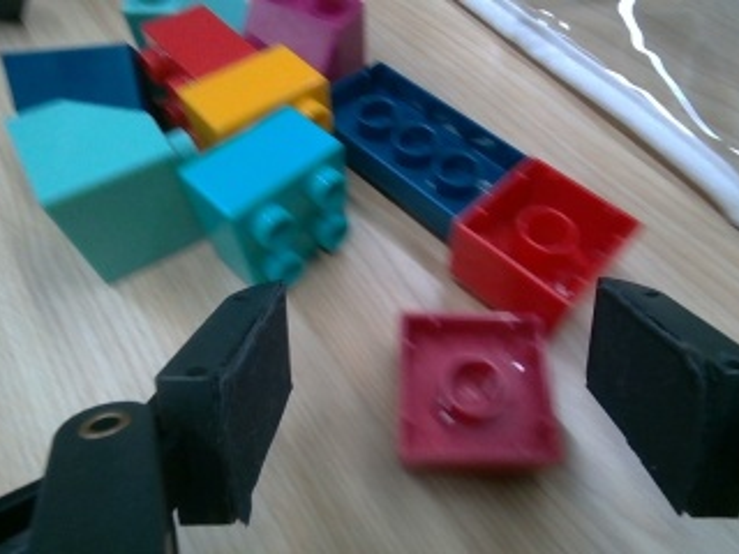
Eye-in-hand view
What's the camera depth reading for pixel <564, 257>?

That's 11.0 cm.

The loose crimson block seen at <476, 388> and pixel <21, 197>: which is further from the camera?

Looks like pixel <21, 197>.

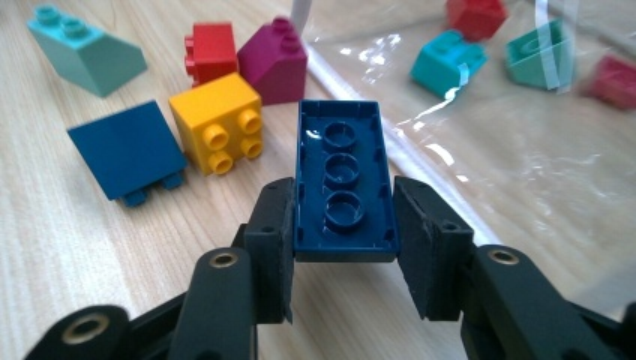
What's the camera depth reading for the long dark blue brick seen at <344, 176>?

That's 10.4 cm.

Pixel <528, 204> and pixel <122, 146>: which is further from the camera?

Looks like pixel <528, 204>.

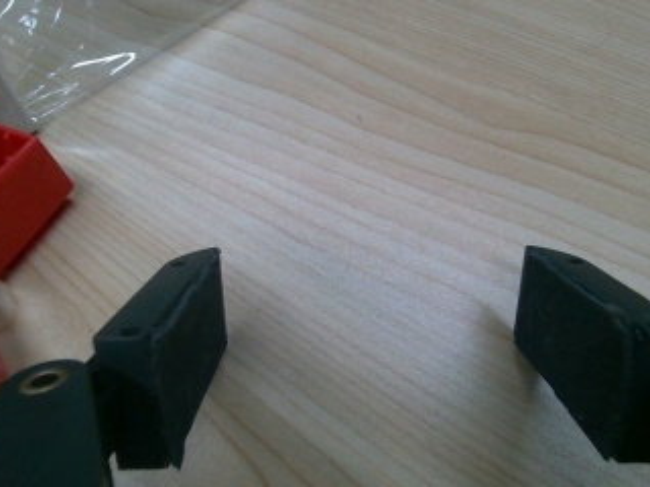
What's the camera depth reading for pixel <74, 339>?

That's 10.5 cm.

Pixel <340, 402> and pixel <395, 51>: which is further from the camera?

Looks like pixel <395, 51>.

